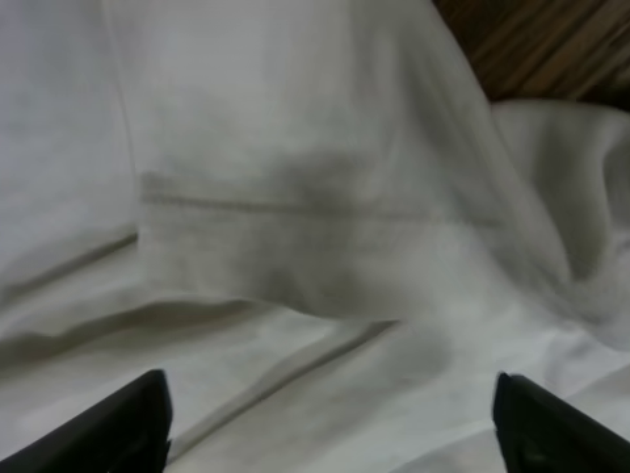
Prompt: Exercise: find the lateral displacement from the fingertips to the cloth seen at x=247, y=208. I need it in metres.
Response: left by 0.025

Prompt: Teleop check — nudging the hand 0.02 m forward, would it still be short of the cloth seen at x=247, y=208?
Response: yes

Prompt: I'm the arm. In my wrist camera, how far is the cloth seen at x=247, y=208 above or below where I'm pointing? I need it in metres.
Response: up by 0.030

